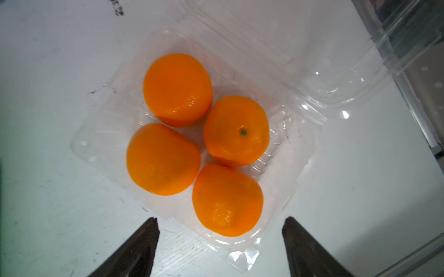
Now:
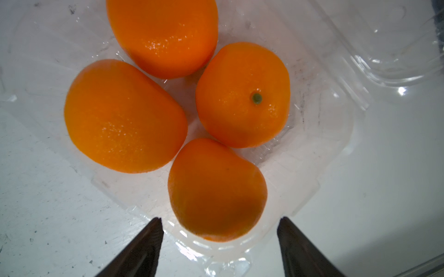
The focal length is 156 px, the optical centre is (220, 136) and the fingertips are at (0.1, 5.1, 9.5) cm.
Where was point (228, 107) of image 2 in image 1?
[225, 141]
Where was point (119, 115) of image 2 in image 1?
[159, 159]
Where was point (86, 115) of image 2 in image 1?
[142, 161]
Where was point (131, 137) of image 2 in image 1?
[168, 171]
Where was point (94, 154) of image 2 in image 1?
[146, 185]
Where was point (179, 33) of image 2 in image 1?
[188, 101]
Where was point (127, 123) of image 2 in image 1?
[166, 162]
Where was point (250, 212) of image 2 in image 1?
[251, 212]
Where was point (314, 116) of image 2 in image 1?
[296, 132]
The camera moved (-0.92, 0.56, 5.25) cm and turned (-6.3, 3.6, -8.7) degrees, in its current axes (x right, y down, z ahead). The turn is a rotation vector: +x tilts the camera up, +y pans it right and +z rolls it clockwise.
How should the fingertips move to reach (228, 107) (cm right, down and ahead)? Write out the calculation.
Same point in image 1: (225, 141)
Lens distortion: small, but non-square pixels can throw off triangulation
Depth by eye ≈ 10.3 cm
Right of the camera = (x - centre x) * depth / focal length = (228 - 220) * 10.3 / 156 = 0.5 cm
Down from the camera = (y - centre y) * depth / focal length = (107 - 136) * 10.3 / 156 = -1.9 cm
From the fingertips = (right, down, depth) - fingertips = (0.5, -1.9, 10.3) - (0.1, 5.1, 9.5) = (0.4, -7.0, 0.8) cm
If I closed now, would that point be between the fingertips? no
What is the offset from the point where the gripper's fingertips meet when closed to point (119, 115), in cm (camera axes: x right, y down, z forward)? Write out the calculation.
Same point in image 1: (159, 159)
Lens distortion: small
Corrected for the turn = (159, 159) rotated by (6.3, -3.6, 8.7) degrees = (146, 132)
Disparity in x = 146 - 119 = 27 px
Pixels from centre = 146 - 220 = -74 px
Depth = (focal length * move right - pixels from centre * move ahead) / disparity = (156 * (-0.92) - (-74) * 5.25) / 27 = (-143.52 - (-388.5)) / 27 = 244.98 / 27 = 9.1 cm
Right of the camera = (x - centre x) * depth / focal length = (119 - 220) * 9.1 / 156 = -5.9 cm
Down from the camera = (y - centre y) * depth / focal length = (115 - 136) * 9.1 / 156 = -1.2 cm
From the fingertips = (right, down, depth) - fingertips = (-5.9, -1.2, 9.1) - (0.1, 5.1, 9.5) = (-6.0, -6.3, -0.4) cm
If I closed now, would that point be between the fingertips? no
